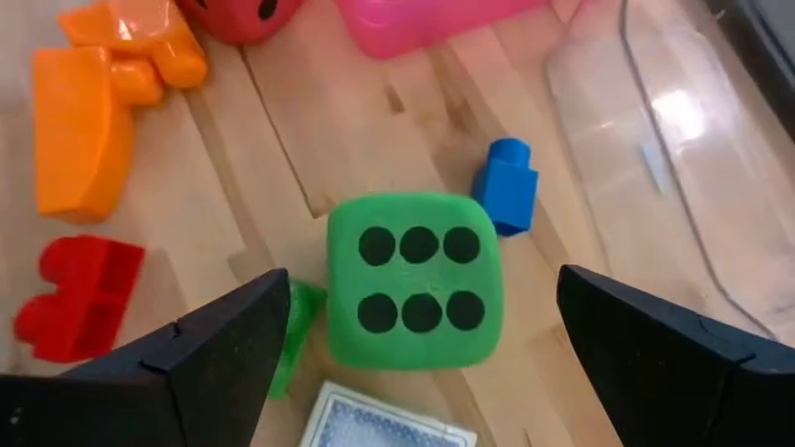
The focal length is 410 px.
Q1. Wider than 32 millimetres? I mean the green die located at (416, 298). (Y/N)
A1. Y

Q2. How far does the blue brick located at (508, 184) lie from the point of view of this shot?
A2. 241 millimetres

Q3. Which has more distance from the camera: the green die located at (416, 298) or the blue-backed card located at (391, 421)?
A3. the blue-backed card

